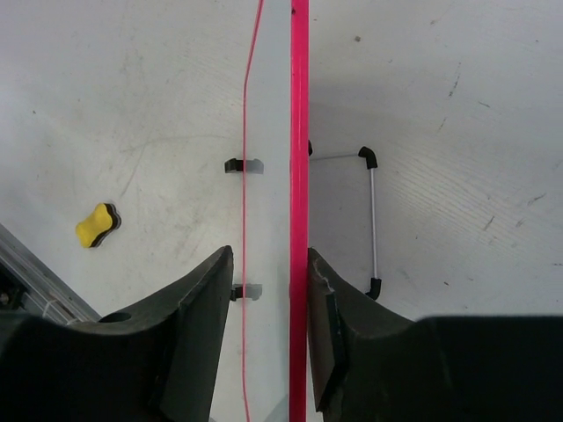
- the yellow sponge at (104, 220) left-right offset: Left by 9.6 inches.
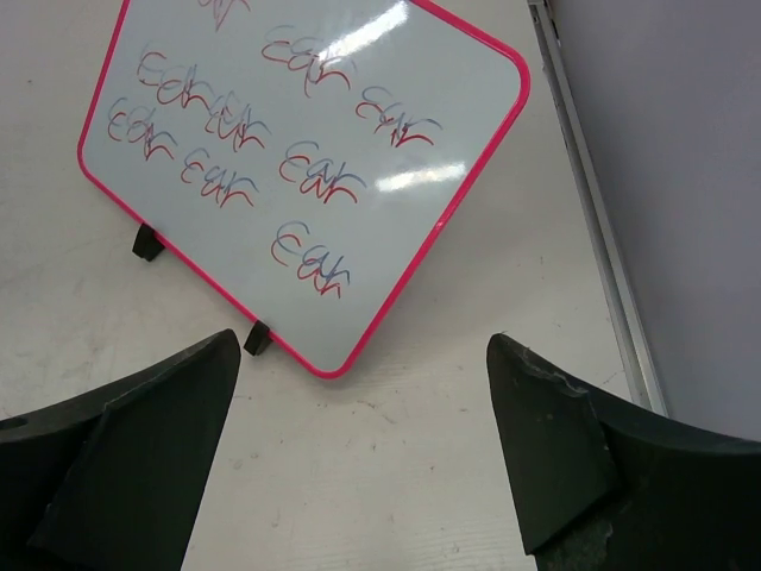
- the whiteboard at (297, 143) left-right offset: Left by 2.3 inches.
